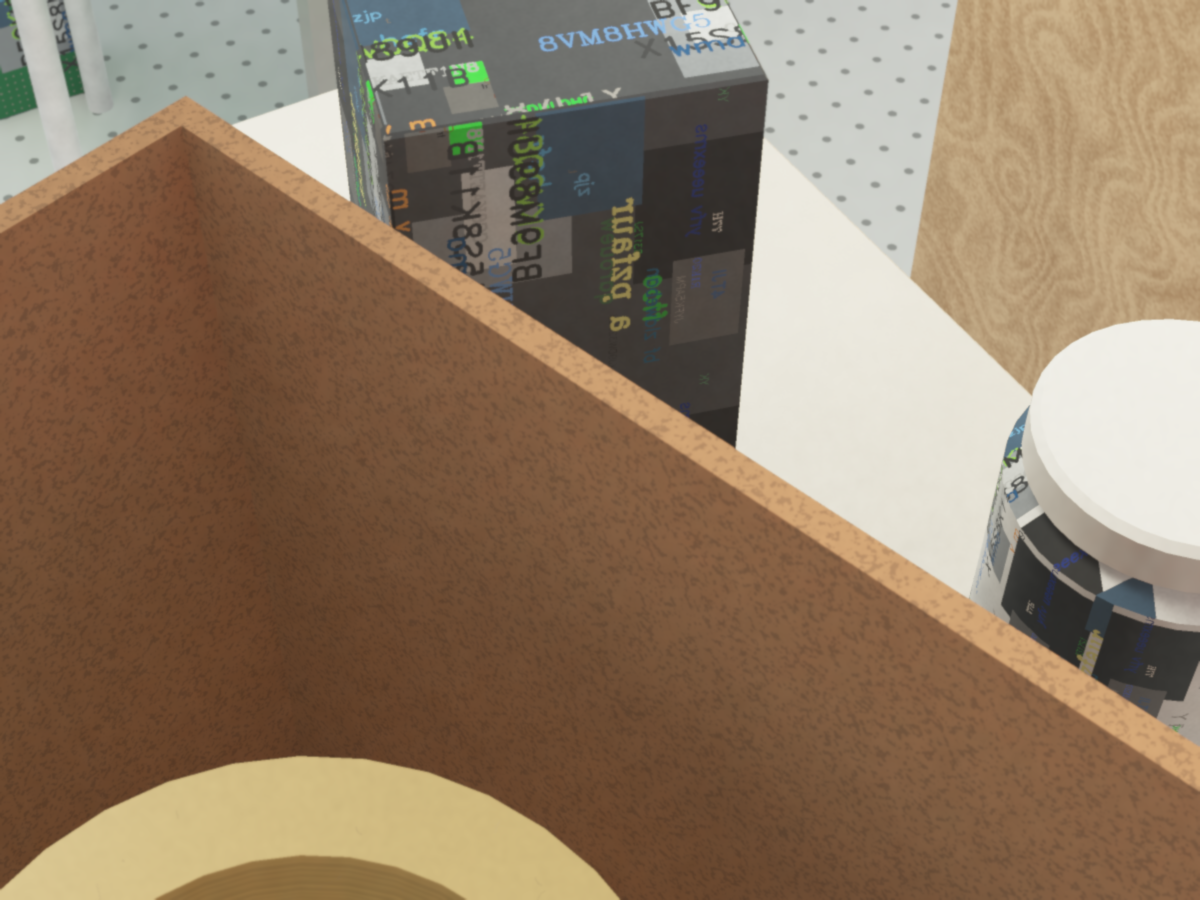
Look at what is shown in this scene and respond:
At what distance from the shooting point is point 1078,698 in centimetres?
24.7

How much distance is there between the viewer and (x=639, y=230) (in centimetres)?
37.2

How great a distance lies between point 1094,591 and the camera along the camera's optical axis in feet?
1.39

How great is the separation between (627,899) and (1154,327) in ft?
0.61

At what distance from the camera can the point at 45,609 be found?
0.36 m

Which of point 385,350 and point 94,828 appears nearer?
point 94,828

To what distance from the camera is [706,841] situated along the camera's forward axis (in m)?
0.34

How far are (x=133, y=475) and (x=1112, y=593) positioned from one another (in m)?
0.21

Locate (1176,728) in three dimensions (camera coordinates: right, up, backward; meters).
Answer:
(0.133, -0.064, -0.446)

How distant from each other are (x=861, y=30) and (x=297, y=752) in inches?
77.44

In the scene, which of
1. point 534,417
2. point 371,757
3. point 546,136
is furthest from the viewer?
point 371,757

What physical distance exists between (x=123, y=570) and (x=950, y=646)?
18.1cm

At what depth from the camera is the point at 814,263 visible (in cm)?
62.8

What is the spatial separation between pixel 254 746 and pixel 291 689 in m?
0.02

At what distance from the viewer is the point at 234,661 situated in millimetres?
419

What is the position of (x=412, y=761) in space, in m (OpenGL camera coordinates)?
(-0.040, -0.066, -0.414)

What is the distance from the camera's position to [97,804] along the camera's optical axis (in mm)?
407

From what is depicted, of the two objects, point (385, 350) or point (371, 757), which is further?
point (371, 757)

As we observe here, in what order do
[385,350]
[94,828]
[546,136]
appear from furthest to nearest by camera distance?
[546,136]
[385,350]
[94,828]

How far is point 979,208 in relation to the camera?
35.49 inches

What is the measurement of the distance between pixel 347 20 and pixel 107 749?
156 mm

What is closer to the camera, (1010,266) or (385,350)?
(385,350)

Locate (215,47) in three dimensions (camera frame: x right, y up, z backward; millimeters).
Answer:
(-450, 471, -2271)
